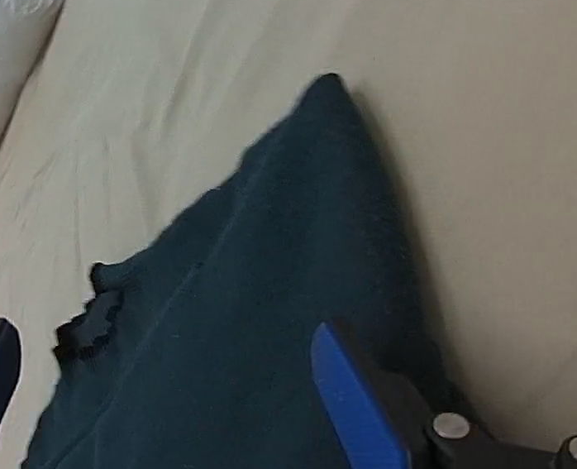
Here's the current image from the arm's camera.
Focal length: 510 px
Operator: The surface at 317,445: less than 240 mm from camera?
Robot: yep
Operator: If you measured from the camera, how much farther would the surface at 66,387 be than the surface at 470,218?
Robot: 215 mm
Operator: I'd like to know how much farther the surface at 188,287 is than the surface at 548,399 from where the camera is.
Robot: 113 mm
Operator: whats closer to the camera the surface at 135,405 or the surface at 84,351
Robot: the surface at 135,405
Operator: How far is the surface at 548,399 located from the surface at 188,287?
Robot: 168 mm
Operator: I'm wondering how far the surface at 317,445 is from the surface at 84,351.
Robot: 251 mm
